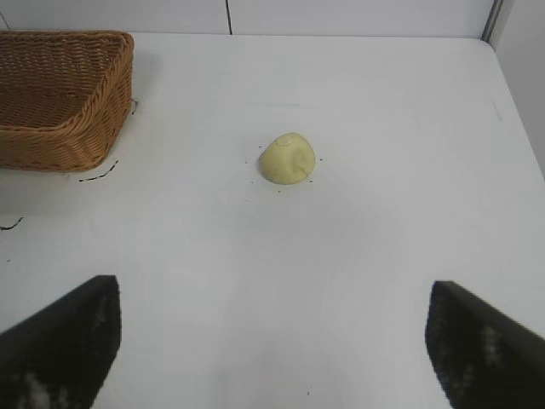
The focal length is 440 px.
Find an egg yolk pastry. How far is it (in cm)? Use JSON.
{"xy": [288, 158], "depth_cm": 47.0}
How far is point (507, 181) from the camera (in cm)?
48.9
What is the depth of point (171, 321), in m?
0.38
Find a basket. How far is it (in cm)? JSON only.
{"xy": [60, 101], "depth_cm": 59.4}
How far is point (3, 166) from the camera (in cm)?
51.3
